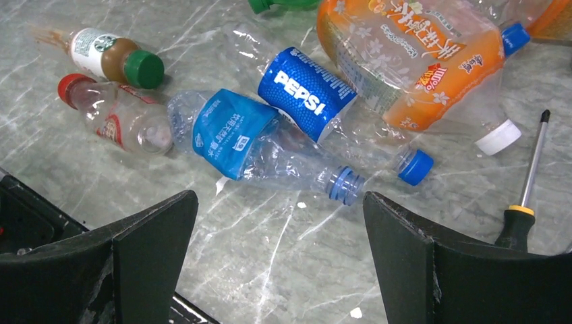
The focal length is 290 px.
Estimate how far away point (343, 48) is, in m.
0.25
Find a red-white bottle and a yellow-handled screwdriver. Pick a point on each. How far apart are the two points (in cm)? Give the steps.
Red-white bottle: pixel (124, 114), depth: about 27.4 cm
Yellow-handled screwdriver: pixel (519, 219), depth: about 23.5 cm
Offset in the image plane: about 35.4 cm
Depth offset = 27.4 - 23.5 = 3.9 cm
Total distance = sqrt(offset in the image plane^2 + depth offset^2) = sqrt(35.4^2 + 3.9^2) = 35.6 cm
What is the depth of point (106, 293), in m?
0.08
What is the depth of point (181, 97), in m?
0.28
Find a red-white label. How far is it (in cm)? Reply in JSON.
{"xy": [125, 88], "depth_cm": 29.8}
